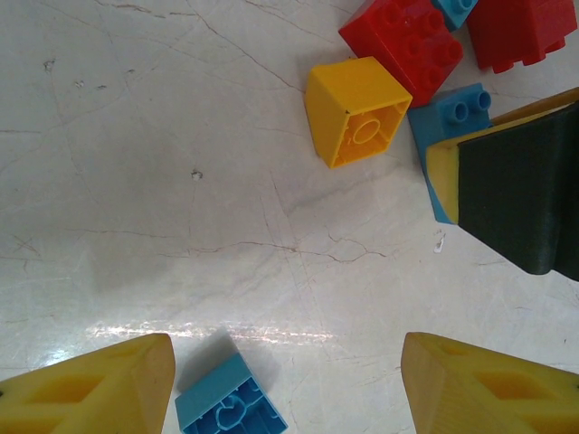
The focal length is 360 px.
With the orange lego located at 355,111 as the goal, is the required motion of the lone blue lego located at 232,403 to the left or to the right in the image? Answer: Right
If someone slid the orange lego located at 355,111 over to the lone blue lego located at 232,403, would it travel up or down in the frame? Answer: Down
